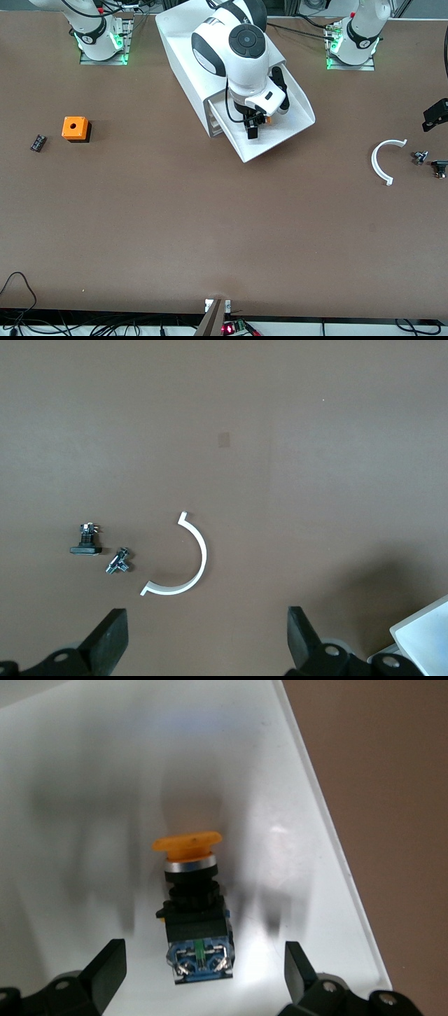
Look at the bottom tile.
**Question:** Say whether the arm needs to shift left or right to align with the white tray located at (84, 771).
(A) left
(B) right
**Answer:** A

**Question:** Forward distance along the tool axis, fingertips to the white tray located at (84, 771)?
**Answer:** 1.6 cm

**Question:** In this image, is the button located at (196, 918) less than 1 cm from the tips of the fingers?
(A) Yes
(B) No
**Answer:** B

